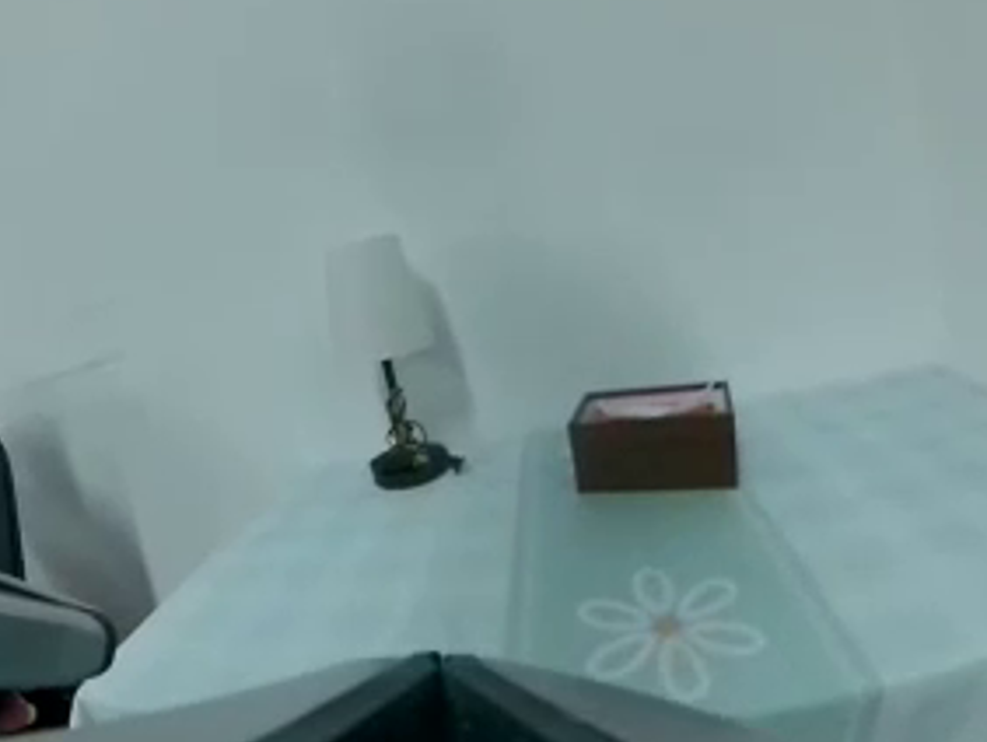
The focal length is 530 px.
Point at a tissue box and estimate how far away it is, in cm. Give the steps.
Location: (659, 435)
Endpoints: (572, 445), (733, 434)
Size in pixels = sqrt((733 - 572)**2 + (445 - 434)**2) = 161 px
True size ~ 19.1 cm
Distance from the camera = focal length * true size / size in pixels = 530 * 19.1 / 161 = 62.9 cm
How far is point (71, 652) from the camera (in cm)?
14.4
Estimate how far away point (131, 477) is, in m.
1.101
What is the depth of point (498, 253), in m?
0.841
